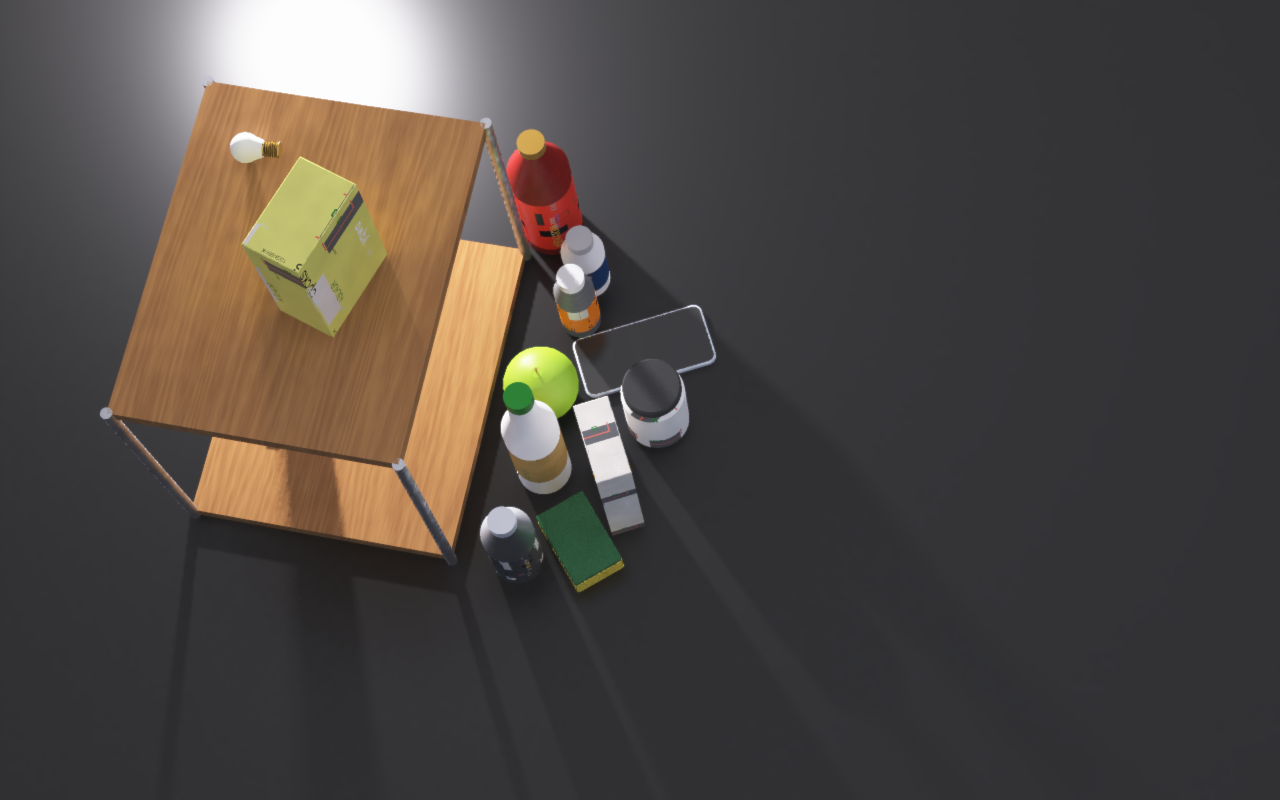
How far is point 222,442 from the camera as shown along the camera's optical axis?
8.099 feet

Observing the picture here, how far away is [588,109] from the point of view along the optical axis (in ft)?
8.522

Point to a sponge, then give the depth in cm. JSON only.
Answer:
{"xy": [580, 541], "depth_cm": 237.7}

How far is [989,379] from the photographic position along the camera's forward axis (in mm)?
2441

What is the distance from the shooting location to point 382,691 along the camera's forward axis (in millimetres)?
2372

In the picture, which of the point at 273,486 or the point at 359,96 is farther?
the point at 359,96

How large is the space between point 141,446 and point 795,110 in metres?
0.857

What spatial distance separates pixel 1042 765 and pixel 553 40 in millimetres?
1023

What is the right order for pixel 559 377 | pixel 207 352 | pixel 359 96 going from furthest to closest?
pixel 359 96 > pixel 559 377 > pixel 207 352

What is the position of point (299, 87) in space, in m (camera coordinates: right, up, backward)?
(-0.408, 0.374, -2.638)

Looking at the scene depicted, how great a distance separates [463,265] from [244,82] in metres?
0.377

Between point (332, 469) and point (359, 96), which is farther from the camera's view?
point (359, 96)

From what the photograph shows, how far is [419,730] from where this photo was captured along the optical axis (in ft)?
7.721

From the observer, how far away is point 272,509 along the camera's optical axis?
7.993 feet

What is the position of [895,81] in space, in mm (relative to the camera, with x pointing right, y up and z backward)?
(299, 373, -2579)

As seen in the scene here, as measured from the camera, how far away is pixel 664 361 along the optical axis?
236.4 centimetres

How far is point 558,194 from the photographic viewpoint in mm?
2404

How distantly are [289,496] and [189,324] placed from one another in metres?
0.324
